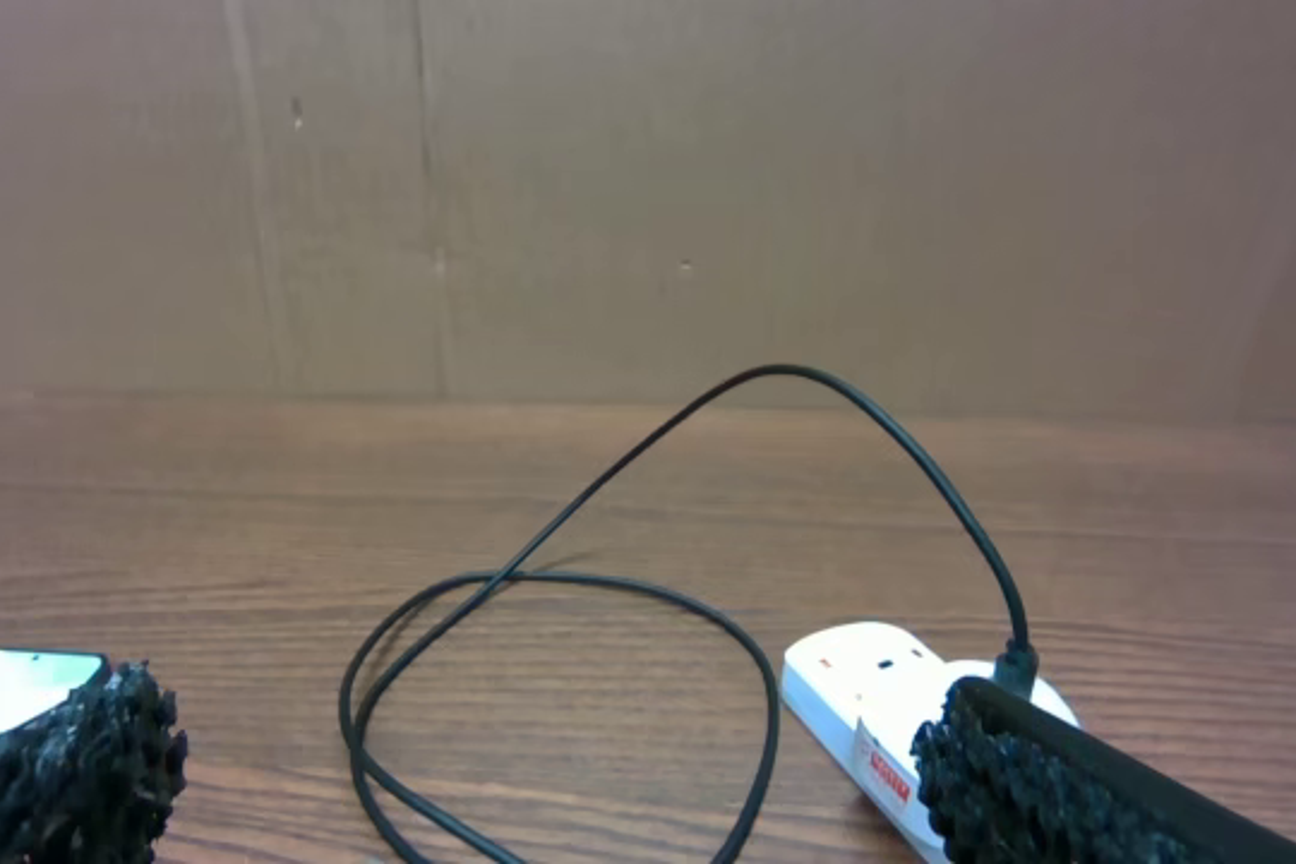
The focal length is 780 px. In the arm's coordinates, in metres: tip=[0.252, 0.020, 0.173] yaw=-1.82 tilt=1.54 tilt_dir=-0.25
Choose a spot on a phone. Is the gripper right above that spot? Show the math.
Phone: pixel (3, 685)
Where the gripper would land: below the picture
Error right in the picture ~ -0.258 m
Error up in the picture ~ 0.191 m
Picture right, in the arm's axes = (cos(yaw), sin(yaw)) = (cos(-1.82), sin(-1.82)) = (-0.247, -0.969)
Picture up, in the arm's axes = (-sin(yaw), cos(yaw)) = (0.969, -0.247)
Move = error right * picture right + error up * picture up = -0.258 * (-0.247, -0.969) + 0.191 * (0.969, -0.247) = (0.249, 0.203) m
Goal = tip + move = (0.252, 0.020) + (0.249, 0.203) = (0.501, 0.223) m
Length of the move = sqrt(0.249**2 + 0.203**2) = 0.321 m
Lined up (within 0.02 m)? 0.321 >= 0.02, so no
